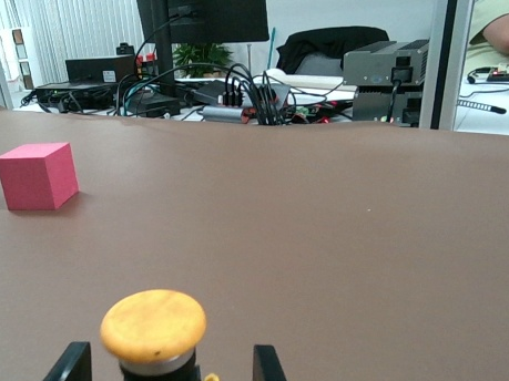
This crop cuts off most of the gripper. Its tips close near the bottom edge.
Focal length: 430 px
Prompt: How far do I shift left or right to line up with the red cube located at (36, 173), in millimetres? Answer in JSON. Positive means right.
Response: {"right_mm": -159}

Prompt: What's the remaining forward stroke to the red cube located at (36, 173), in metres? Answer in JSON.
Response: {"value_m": 0.290}

